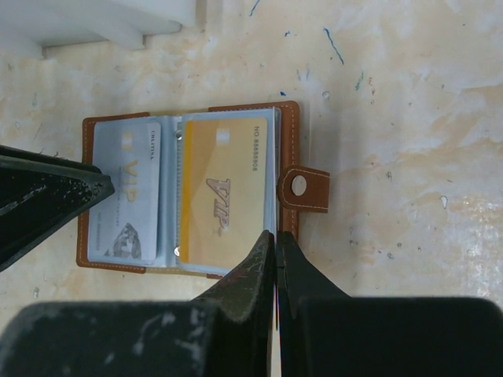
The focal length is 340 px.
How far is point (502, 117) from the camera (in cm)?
16.6
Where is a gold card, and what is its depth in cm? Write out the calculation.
Location: (222, 224)
Endpoints: (220, 267), (225, 119)
Apparent span = √((225 − 220)² + (267 − 119)²) = 148 px
Physical span ≈ 8.5 cm
Depth = focal length × physical span ÷ apparent span = 340 × 8.5 ÷ 148 = 19.5 cm
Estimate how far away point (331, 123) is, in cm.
19.0
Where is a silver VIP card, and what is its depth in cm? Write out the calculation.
Location: (126, 139)
Endpoints: (121, 262), (127, 120)
Apparent span = √((127 − 121)² + (262 − 120)²) = 142 px
Physical span ≈ 9.3 cm
Depth = focal length × physical span ÷ apparent span = 340 × 9.3 ÷ 142 = 22.3 cm
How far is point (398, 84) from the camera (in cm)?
18.0
